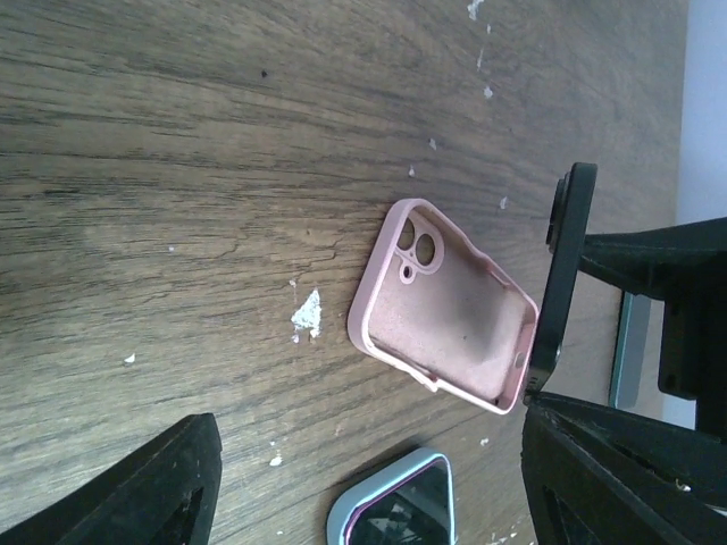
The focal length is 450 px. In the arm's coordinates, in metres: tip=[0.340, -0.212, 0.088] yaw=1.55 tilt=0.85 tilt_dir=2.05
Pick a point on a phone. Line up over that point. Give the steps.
Phone: pixel (402, 504)
Going straight down, the gripper lands at: (208, 369)
Offset right in the picture: about 0.087 m
Offset up in the picture: about -0.080 m
Picture right, in the arm's axes = (cos(yaw), sin(yaw)) = (cos(1.55), sin(1.55)) = (0.021, 1.000)
Picture up, in the arm's axes = (-sin(yaw), cos(yaw)) = (-1.000, 0.021)
Move = offset right * picture right + offset up * picture up = 0.087 * (0.021, 1.000) + (-0.080) * (-1.000, 0.021) = (0.082, 0.085) m
Target = tip + move = (0.340, -0.212) + (0.082, 0.085) = (0.422, -0.127) m
Distance to move = sqrt(0.082^2 + 0.085^2) = 0.118 m
Lined up already (within 0.02 m)? 0.118 >= 0.02, so no
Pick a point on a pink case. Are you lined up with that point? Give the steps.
Pink case: pixel (450, 320)
Going straight down, the gripper lands at: (208, 369)
Offset right in the picture: about 0.137 m
Offset up in the picture: about 0.000 m
Picture right, in the arm's axes = (cos(yaw), sin(yaw)) = (cos(1.55), sin(1.55)) = (0.021, 1.000)
Picture up, in the arm's axes = (-sin(yaw), cos(yaw)) = (-1.000, 0.021)
Move = offset right * picture right + offset up * picture up = 0.137 * (0.021, 1.000) + 0.000 * (-1.000, 0.021) = (0.003, 0.137) m
Target = tip + move = (0.340, -0.212) + (0.003, 0.137) = (0.343, -0.075) m
Distance to move = sqrt(0.003^2 + 0.137^2) = 0.137 m
Lined up (within 0.02 m)? 0.137 >= 0.02, so no
